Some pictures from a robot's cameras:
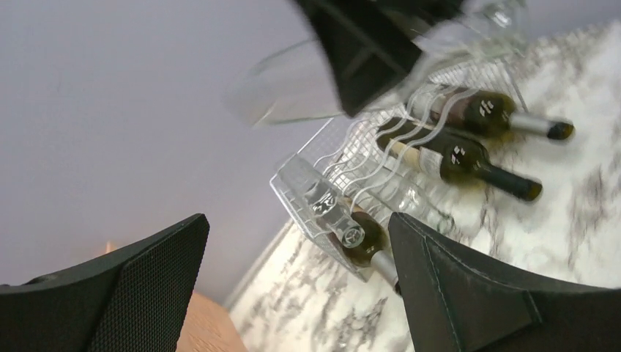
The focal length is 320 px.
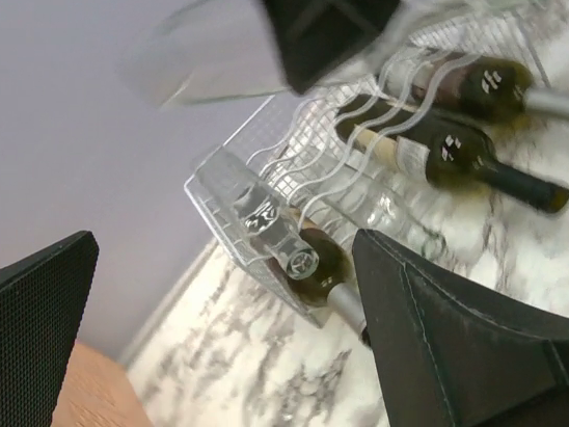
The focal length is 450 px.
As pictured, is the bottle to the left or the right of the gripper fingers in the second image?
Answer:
right
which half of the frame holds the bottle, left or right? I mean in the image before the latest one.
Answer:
right
